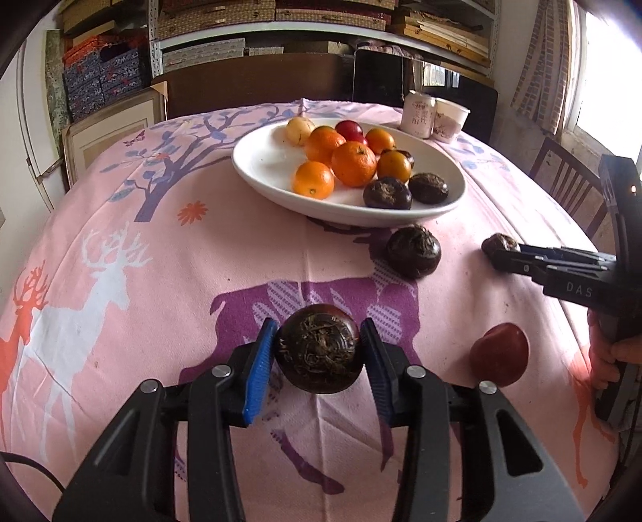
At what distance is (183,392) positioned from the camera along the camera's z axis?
70 mm

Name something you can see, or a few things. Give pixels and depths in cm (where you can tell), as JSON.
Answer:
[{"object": "dark water chestnut", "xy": [317, 347]}, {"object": "pink deer-print tablecloth", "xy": [161, 282], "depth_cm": 15.9}]

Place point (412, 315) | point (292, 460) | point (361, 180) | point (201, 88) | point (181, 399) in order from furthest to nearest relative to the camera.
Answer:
point (201, 88), point (361, 180), point (412, 315), point (292, 460), point (181, 399)

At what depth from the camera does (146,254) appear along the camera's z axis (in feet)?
0.574

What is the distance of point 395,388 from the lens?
7.2cm

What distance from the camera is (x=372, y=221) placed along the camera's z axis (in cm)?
17.1

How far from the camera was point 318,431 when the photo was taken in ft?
0.342

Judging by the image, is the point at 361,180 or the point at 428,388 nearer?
the point at 428,388

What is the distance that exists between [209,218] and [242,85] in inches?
40.58

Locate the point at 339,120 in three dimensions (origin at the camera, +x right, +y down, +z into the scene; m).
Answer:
(0.033, -0.223, 0.335)

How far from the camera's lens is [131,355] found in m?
0.118

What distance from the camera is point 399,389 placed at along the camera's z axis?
72 mm

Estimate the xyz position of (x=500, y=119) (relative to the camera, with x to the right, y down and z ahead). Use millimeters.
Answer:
(1159, -924, 1038)

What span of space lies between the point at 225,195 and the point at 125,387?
0.641 feet

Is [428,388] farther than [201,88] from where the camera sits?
No

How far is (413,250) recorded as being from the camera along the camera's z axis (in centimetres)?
16.3

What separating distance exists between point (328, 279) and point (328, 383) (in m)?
0.084

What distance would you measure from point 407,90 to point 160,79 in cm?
235.9
